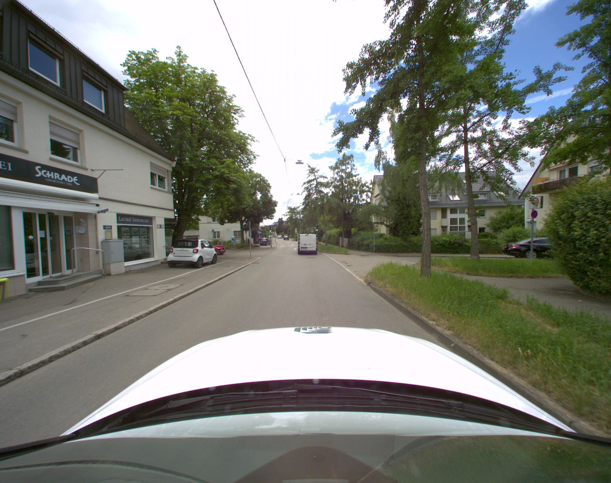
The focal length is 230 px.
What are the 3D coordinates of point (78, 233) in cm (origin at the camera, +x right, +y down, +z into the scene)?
(-907, -28, 897)

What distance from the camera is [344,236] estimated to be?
106ft

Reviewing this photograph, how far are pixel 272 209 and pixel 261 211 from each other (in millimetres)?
1780

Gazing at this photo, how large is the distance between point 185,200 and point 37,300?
44.2ft

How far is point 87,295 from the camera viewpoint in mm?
6519

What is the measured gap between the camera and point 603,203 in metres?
4.80

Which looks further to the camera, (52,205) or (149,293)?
(52,205)

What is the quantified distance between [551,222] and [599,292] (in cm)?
187

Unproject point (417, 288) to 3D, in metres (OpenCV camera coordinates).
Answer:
(2.38, 1.06, 5.06)

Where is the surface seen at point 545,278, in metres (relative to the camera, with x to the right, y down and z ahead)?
(8.54, 1.38, 8.27)

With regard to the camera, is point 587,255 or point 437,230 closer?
point 587,255

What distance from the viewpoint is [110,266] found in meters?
9.66

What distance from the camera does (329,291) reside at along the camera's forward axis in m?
6.58

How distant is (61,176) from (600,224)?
15.3 metres

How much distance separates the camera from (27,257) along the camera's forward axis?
6913 millimetres

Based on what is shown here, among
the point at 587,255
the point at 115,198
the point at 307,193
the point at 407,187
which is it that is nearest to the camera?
the point at 587,255

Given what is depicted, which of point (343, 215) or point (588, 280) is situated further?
point (343, 215)

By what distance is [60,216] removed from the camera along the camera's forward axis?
830 centimetres

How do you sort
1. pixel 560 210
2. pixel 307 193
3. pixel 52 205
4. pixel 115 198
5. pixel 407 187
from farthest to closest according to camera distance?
pixel 307 193, pixel 407 187, pixel 115 198, pixel 52 205, pixel 560 210

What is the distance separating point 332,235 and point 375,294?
32.8 metres

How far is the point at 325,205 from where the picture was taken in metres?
28.4

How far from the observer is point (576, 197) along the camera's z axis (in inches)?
220

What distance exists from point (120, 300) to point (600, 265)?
11.2 metres
